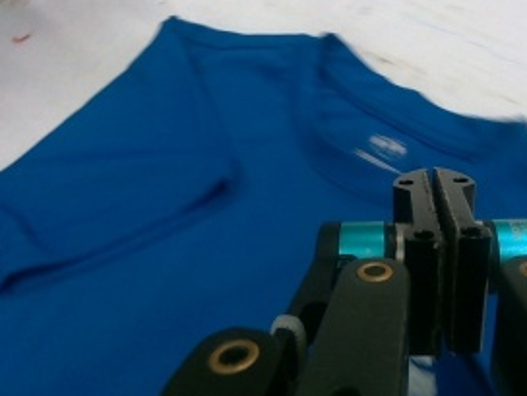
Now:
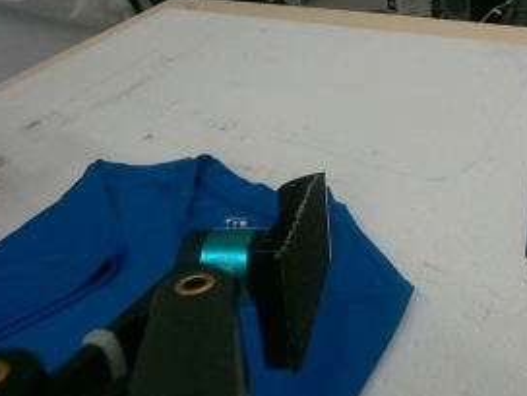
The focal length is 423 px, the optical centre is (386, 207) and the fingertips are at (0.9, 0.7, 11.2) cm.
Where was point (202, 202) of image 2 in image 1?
[330, 104]
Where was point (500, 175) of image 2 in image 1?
out of view
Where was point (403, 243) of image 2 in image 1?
out of view
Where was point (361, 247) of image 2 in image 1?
out of view
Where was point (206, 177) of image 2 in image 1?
[329, 66]
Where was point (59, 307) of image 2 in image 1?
[165, 234]
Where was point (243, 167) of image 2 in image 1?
[375, 57]
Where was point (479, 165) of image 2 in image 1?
out of view
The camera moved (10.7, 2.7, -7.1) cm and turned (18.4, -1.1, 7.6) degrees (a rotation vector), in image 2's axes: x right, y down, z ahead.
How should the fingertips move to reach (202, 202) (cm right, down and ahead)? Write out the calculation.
In image 1: (330, 104)
Lens distortion: small
Corrected for the turn = (330, 104) rotated by (-18.4, 1.1, -7.6) degrees = (336, 249)
Disparity in x = 336 - 202 = 134 px
Pixels from centre = 336 - 386 = -50 px
Depth = (focal length × move right - pixels from centre × move ahead) / disparity = (423 × 10.7 - (-50) × (-7.1)) / 134 = (4526.1 - 355) / 134 = 4171.1 / 134 = 31.1 cm
Right of the camera = (x - centre x) × depth / focal length = (202 - 386) × 31.1 / 423 = -13.5 cm
Down from the camera = (y - centre y) × depth / focal length = (202 - 207) × 31.1 / 423 = -0.4 cm
Offset = (right, down, depth) - fingertips = (-13.5, -0.4, 31.1) - (0.9, 0.7, 11.2) = (-14.4, -1.1, 19.9) cm
If I closed now, would that point be between the fingertips? no
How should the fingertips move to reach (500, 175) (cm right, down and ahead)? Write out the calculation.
In image 1: out of view, so can't triangulate
Depth by eye ≈ 28.4 cm
Right of the camera = (x - centre x) × depth / focal length = (500 - 386) × 28.4 / 423 = 7.7 cm
Down from the camera = (y - centre y) × depth / focal length = (175 - 207) × 28.4 / 423 = -2.1 cm
Offset = (right, down, depth) - fingertips = (7.7, -2.1, 28.4) - (0.9, 0.7, 11.2) = (6.8, -2.8, 17.2) cm
If I closed now, would that point be between the fingertips? no
